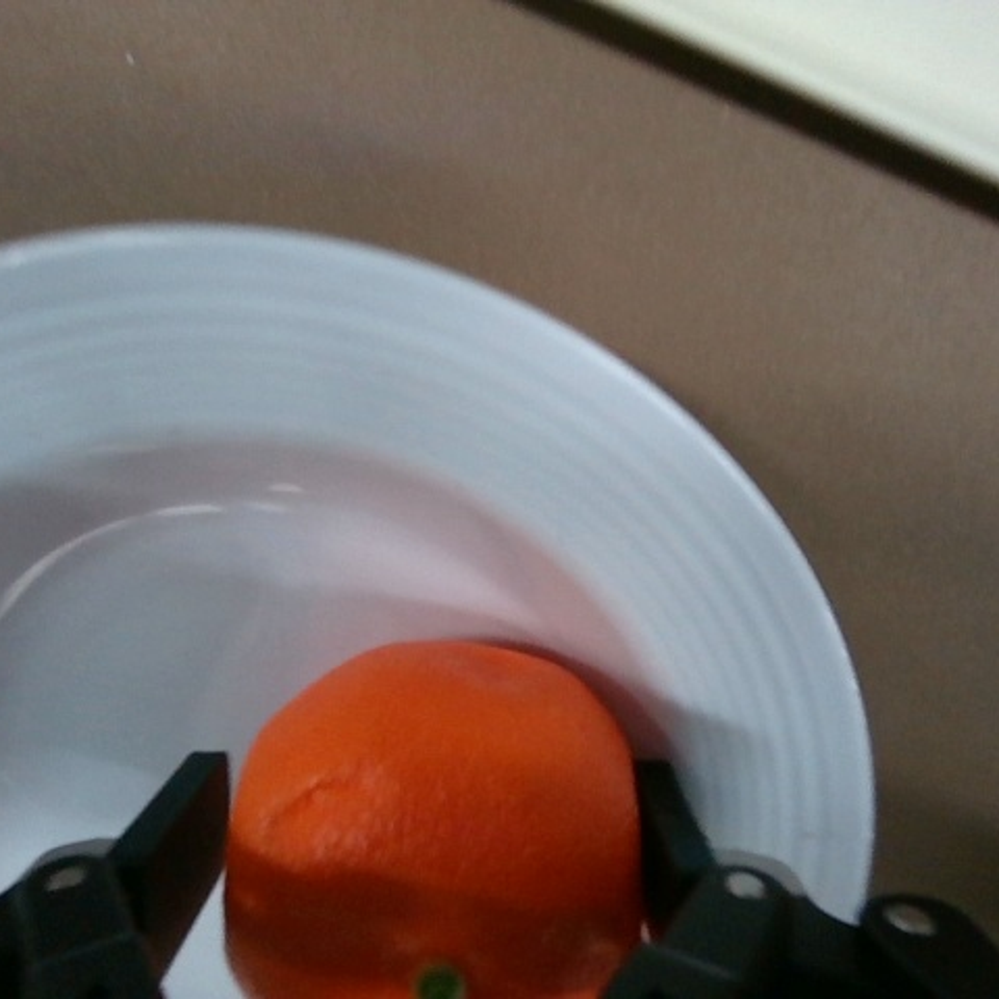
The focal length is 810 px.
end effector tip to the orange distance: 5.4 cm
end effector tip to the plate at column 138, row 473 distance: 8.8 cm
